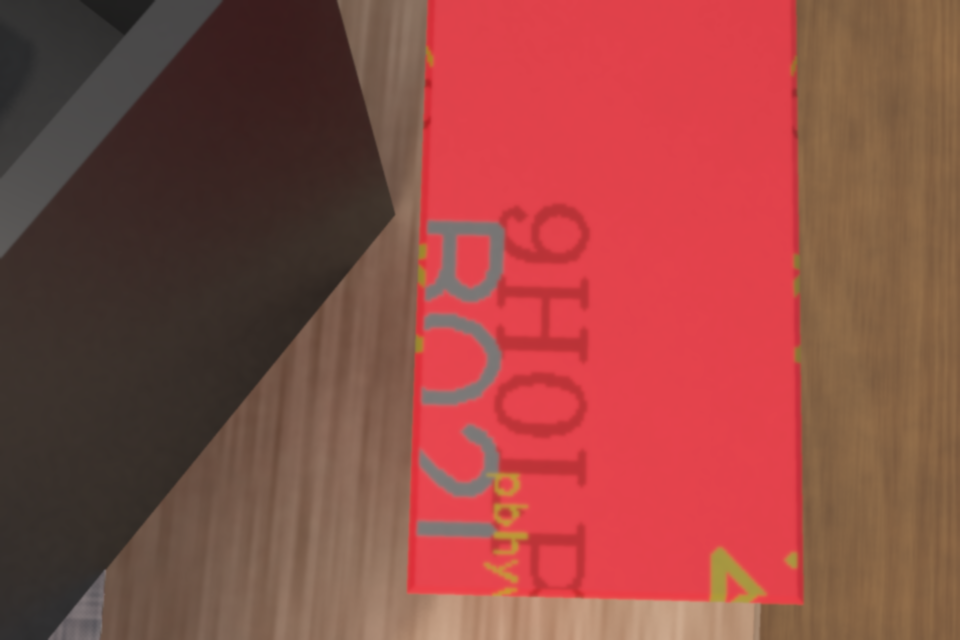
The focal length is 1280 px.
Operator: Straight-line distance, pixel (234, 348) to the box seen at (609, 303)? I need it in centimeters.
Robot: 16.8 cm
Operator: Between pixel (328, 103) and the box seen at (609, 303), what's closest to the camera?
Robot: the box seen at (609, 303)
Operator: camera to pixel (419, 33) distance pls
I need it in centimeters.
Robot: 34.0 cm
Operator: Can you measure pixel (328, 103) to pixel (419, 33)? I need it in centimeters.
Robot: 12.1 cm
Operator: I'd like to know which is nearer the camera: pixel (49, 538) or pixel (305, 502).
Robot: pixel (49, 538)
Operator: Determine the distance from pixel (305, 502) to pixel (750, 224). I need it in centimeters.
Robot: 21.1 cm
